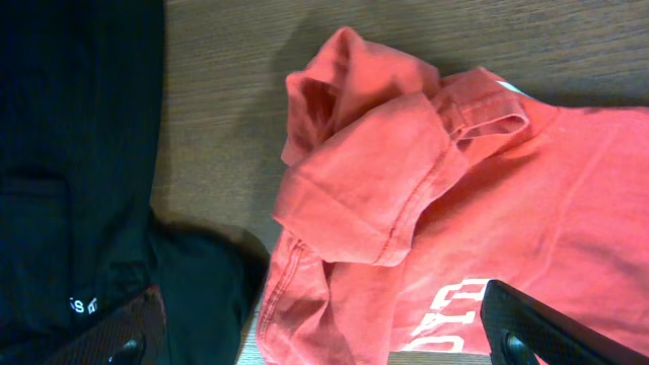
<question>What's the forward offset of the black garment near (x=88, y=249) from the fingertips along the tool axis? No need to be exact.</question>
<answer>around 16 cm</answer>
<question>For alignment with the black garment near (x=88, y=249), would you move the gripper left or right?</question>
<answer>left</answer>
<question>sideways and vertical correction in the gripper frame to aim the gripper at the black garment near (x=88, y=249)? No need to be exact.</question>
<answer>21 cm left and 11 cm down</answer>
